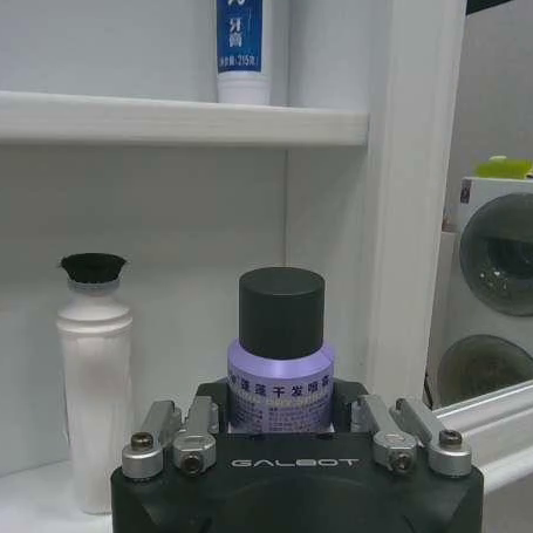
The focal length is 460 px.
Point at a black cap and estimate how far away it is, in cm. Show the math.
Position in the image: (86, 268)
Endpoints: (65, 268), (121, 268)
Size in the image = 121 - 65 = 56 px
Physical size ≈ 2.9 cm
Distance from the camera = focal length * physical size / size in the image = 460 * 2.9 / 56 = 23.8 cm
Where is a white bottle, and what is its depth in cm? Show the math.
Position in the image: (94, 325)
Endpoints: (94, 254), (94, 512)
Size in the image = 512 - 254 = 258 px
Physical size ≈ 15.0 cm
Distance from the camera = focal length * physical size / size in the image = 460 * 15.0 / 258 = 26.7 cm
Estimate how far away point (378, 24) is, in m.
0.22
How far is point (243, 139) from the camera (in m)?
0.23
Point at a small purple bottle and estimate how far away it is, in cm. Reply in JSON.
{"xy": [281, 363], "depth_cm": 17.9}
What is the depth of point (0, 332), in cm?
25.8
